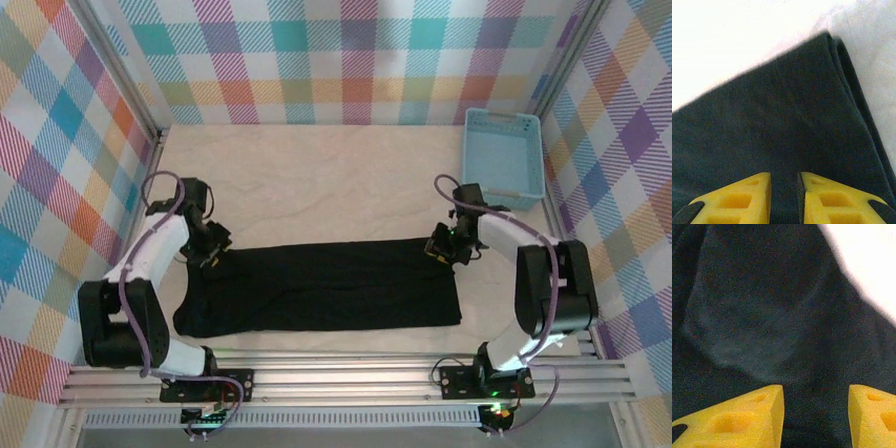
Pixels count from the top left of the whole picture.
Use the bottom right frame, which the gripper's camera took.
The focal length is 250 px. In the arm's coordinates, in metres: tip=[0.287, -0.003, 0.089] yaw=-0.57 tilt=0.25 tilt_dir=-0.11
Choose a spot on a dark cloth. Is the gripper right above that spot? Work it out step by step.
Dark cloth: pixel (761, 298)
Spot straight below the gripper: (791, 326)
Offset right in the image ~ -0.017 m
Offset up in the image ~ 0.019 m
Image right, in the arm's axes = (cos(yaw), sin(yaw)) = (cos(-0.57), sin(-0.57)) = (0.842, -0.540)
Image up, in the arm's axes = (-sin(yaw), cos(yaw)) = (0.540, 0.842)
Move = offset right * image right + offset up * image up = -0.017 * (0.842, -0.540) + 0.019 * (0.540, 0.842) = (-0.004, 0.025) m
Target = tip + move = (0.287, -0.003) + (-0.004, 0.025) = (0.283, 0.022) m
Length of the move = sqrt((-0.004)**2 + 0.025**2) = 0.025 m
Lined up (within 0.02 m)? 0.025 >= 0.02, so no
